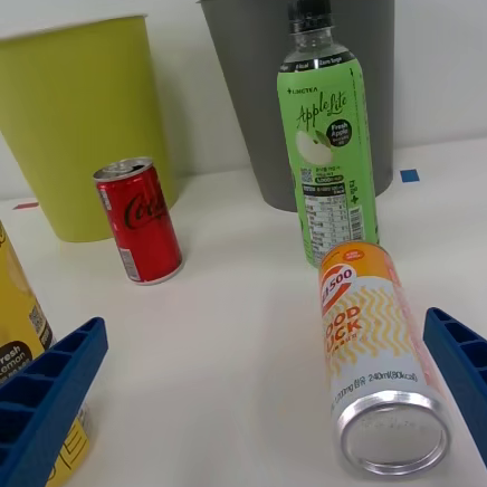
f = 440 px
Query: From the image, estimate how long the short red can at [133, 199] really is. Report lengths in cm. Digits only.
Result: 11.2
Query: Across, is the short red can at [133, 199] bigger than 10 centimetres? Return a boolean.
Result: False
